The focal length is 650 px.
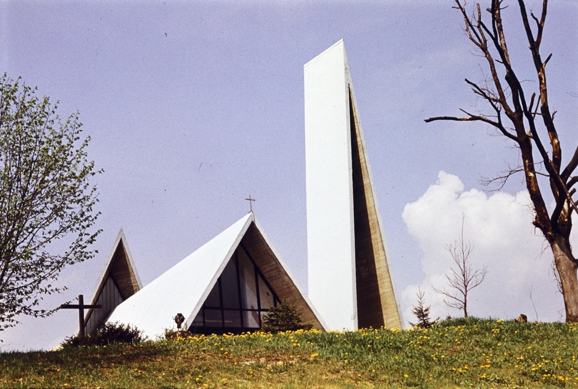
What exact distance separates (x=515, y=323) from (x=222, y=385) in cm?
936

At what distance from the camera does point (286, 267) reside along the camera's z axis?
73.5 ft

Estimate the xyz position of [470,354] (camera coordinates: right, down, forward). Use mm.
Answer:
(3957, 3498, 14078)

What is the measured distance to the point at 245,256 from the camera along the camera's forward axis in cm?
2403

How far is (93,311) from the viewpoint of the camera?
102ft

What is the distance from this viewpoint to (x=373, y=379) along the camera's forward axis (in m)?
12.1

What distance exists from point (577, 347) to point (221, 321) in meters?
12.3

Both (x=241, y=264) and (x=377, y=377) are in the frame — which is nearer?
(x=377, y=377)

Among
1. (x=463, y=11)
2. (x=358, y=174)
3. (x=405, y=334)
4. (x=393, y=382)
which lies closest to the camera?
(x=393, y=382)

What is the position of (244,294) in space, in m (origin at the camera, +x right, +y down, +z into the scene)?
(-1.65, 3.73, 24.02)

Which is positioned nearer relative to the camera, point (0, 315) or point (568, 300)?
point (0, 315)

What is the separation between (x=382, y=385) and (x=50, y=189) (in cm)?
800

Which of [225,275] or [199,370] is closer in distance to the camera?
[199,370]

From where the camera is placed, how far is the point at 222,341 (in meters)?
15.6

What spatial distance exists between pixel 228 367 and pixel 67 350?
4547 mm

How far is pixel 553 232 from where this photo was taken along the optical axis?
1842cm

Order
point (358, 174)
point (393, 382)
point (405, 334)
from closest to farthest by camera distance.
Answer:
point (393, 382), point (405, 334), point (358, 174)

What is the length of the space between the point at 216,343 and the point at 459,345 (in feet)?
18.7

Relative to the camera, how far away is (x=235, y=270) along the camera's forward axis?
2405cm

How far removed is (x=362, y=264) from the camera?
81.7 ft

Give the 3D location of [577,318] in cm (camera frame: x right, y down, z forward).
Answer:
(791, 341, 1773)

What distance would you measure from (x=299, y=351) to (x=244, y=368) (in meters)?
1.90

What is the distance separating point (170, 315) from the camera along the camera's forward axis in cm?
2034
